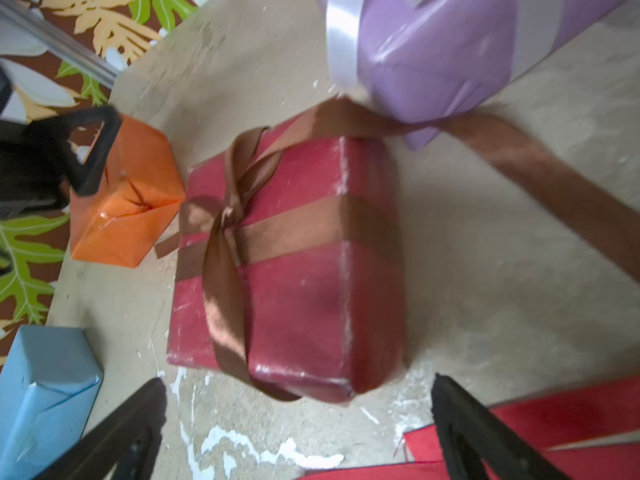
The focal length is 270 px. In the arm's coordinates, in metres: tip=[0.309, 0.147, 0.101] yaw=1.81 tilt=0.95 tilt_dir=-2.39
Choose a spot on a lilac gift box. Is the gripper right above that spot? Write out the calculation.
Lilac gift box: pixel (441, 52)
Going straight down, the gripper lands at: (321, 386)
Offset right in the picture ≈ 0.062 m
Offset up in the picture ≈ 0.134 m
Picture right, in the arm's axes = (cos(yaw), sin(yaw)) = (cos(1.81), sin(1.81)) = (-0.237, 0.972)
Picture up, in the arm's axes = (-sin(yaw), cos(yaw)) = (-0.972, -0.237)
Move = offset right × picture right + offset up × picture up = 0.062 × (-0.237, 0.972) + 0.134 × (-0.972, -0.237) = (-0.145, 0.029) m
Goal = tip + move = (0.309, 0.147) + (-0.145, 0.029) = (0.164, 0.176) m
Length of the move = √((-0.145)² + 0.029²) = 0.148 m
Lined up (within 0.02 m)? 0.148 ≥ 0.02, so no
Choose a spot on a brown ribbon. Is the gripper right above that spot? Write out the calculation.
Brown ribbon: pixel (559, 191)
Going straight down, the gripper lands at: (321, 386)
Offset right in the picture ≈ 0.099 m
Offset up in the picture ≈ 0.084 m
Picture right, in the arm's axes = (cos(yaw), sin(yaw)) = (cos(1.81), sin(1.81)) = (-0.237, 0.972)
Picture up, in the arm's axes = (-sin(yaw), cos(yaw)) = (-0.972, -0.237)
Move = offset right × picture right + offset up × picture up = 0.099 × (-0.237, 0.972) + 0.084 × (-0.972, -0.237) = (-0.105, 0.076) m
Goal = tip + move = (0.309, 0.147) + (-0.105, 0.076) = (0.204, 0.223) m
Length of the move = √((-0.105)² + 0.076²) = 0.130 m
Lined up (within 0.02 m)? 0.130 ≥ 0.02, so no
